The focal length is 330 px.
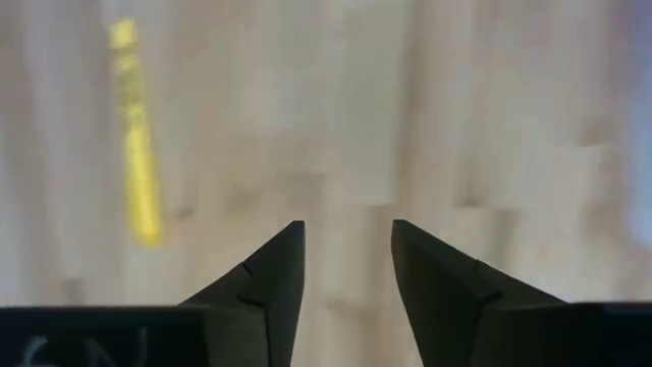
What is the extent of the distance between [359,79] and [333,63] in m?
0.018

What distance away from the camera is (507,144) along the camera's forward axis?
0.211 meters

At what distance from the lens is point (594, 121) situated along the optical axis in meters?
0.209

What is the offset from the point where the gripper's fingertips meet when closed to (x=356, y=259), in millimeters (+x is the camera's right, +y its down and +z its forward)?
(10, 34, 117)

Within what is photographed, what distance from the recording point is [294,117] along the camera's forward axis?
20.5cm

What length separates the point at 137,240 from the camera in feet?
0.719

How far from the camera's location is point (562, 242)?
22.6 cm

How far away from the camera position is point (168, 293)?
0.749ft

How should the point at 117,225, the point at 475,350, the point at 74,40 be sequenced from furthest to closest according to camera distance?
the point at 117,225 > the point at 74,40 > the point at 475,350

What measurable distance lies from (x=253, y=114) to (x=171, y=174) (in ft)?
0.215

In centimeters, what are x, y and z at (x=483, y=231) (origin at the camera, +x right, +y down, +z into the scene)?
(10.7, 3.4, 22.4)

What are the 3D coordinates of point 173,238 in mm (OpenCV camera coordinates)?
(-101, 37, 220)

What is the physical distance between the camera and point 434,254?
80 mm

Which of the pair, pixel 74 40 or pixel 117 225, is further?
pixel 117 225

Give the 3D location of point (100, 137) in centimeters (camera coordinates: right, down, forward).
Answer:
(-14.1, -2.8, 20.5)

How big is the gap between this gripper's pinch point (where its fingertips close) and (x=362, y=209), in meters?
0.110

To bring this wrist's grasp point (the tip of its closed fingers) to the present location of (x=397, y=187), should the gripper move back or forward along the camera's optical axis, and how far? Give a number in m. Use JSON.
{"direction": "forward", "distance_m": 0.107}

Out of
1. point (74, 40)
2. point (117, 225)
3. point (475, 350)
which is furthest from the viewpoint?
point (117, 225)

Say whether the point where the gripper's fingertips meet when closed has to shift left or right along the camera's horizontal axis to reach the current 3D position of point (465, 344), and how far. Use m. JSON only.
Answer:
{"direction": "right", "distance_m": 0.017}

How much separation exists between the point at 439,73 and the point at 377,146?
57 millimetres

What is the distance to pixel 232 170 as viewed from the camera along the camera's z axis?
21.1 centimetres

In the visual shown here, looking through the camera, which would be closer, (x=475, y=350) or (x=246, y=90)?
(x=475, y=350)

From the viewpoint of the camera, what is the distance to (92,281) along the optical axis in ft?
0.739

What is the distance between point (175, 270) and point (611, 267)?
0.304 meters

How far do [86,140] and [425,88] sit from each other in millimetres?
213

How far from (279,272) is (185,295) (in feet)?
0.630
